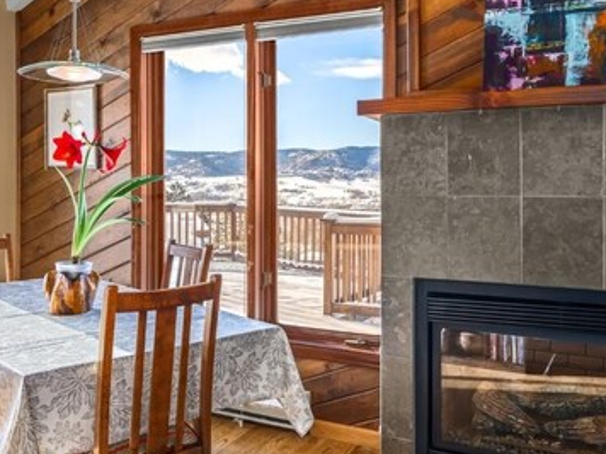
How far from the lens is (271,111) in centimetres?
348

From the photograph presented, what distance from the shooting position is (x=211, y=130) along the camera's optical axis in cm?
369

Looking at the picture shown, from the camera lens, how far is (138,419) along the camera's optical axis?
1.90 metres

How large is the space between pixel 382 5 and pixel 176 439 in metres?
2.16

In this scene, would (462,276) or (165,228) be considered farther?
(165,228)

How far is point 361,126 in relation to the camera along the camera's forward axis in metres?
3.30

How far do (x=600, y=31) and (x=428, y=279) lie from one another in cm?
110

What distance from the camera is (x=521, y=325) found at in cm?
254

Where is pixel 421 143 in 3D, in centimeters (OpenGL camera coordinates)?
(47, 33, -264)

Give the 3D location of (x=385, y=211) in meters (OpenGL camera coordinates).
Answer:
(0.34, 0.06, -2.73)

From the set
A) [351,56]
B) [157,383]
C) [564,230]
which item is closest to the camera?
[157,383]

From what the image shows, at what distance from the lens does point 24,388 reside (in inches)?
68.6

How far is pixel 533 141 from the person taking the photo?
247cm

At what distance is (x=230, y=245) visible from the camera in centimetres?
367

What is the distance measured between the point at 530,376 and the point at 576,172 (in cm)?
81

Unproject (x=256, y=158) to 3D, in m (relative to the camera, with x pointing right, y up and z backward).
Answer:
(-0.25, 0.37, -3.50)

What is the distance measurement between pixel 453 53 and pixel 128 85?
6.50 ft

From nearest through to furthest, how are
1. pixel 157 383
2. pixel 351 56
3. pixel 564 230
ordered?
1. pixel 157 383
2. pixel 564 230
3. pixel 351 56

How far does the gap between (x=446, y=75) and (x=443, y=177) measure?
0.47m

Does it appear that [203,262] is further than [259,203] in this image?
No

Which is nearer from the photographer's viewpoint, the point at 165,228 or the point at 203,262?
the point at 203,262

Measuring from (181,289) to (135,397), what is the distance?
33cm

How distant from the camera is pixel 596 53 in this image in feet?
7.99
